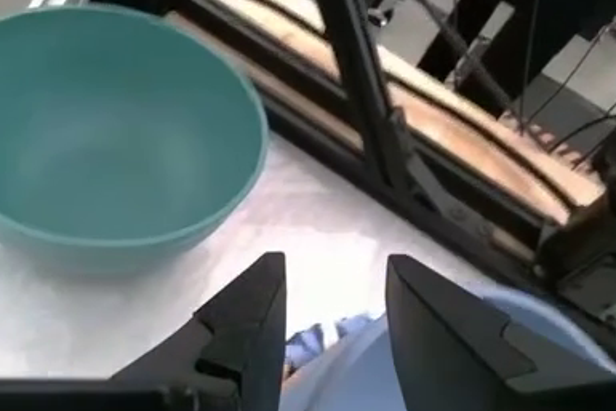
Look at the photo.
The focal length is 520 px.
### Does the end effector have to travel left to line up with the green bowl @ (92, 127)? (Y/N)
Y

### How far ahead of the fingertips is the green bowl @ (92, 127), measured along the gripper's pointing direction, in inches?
7.3 in ahead.

